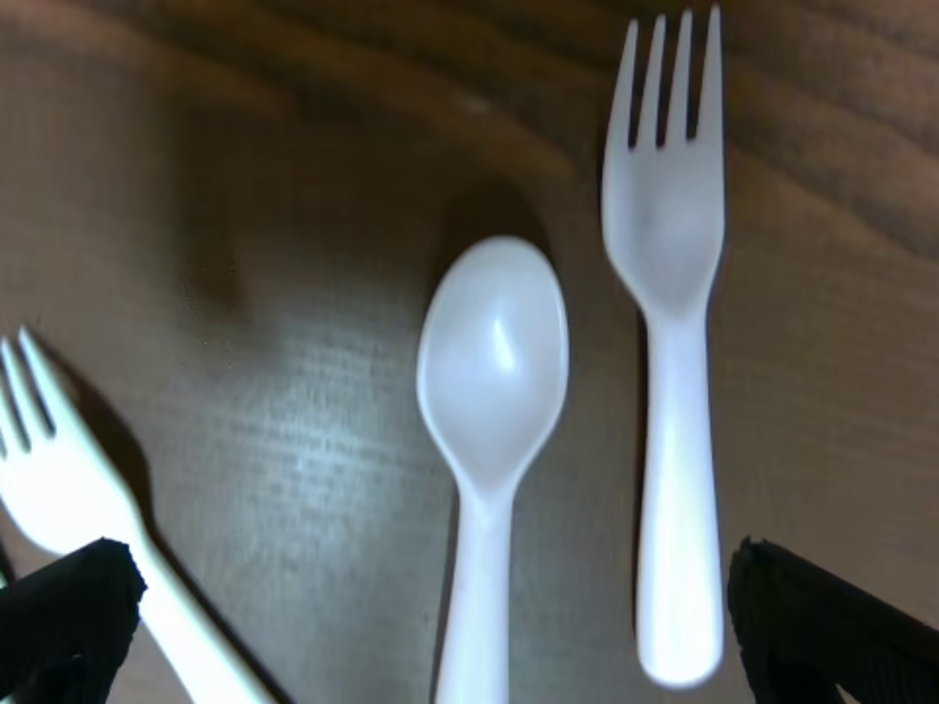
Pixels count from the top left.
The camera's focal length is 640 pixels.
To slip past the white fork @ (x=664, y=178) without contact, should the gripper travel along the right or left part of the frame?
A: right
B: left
B
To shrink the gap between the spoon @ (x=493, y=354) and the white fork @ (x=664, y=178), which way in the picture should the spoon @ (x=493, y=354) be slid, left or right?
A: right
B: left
A
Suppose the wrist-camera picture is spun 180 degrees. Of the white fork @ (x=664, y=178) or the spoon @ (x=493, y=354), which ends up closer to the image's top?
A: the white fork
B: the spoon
B
